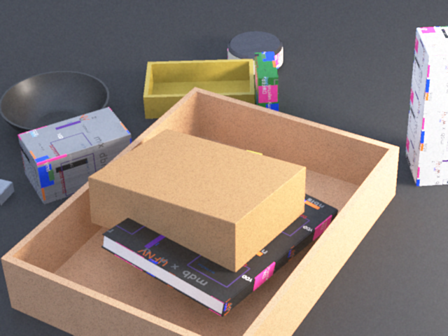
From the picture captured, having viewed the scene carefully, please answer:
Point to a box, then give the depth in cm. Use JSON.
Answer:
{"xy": [71, 152], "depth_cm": 128.7}

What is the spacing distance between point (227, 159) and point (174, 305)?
7.18 inches

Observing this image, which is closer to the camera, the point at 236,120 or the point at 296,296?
the point at 296,296

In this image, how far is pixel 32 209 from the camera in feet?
4.274

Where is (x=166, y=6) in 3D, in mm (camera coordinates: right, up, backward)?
(-99, 277, -1739)

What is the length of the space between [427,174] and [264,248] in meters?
0.284

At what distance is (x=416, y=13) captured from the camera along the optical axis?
1688mm

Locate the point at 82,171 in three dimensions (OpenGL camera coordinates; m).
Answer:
(-0.183, -0.004, -1.310)

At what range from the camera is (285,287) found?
1.062m

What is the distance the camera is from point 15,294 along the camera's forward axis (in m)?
1.139

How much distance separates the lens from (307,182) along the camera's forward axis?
52.11 inches

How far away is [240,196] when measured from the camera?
43.96 inches

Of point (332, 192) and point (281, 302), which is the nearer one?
point (281, 302)

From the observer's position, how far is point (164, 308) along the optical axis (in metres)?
1.146

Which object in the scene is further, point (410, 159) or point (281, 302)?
point (410, 159)

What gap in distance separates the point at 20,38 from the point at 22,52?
4.7 centimetres

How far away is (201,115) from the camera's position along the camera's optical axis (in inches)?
54.96

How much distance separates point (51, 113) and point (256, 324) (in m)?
0.587
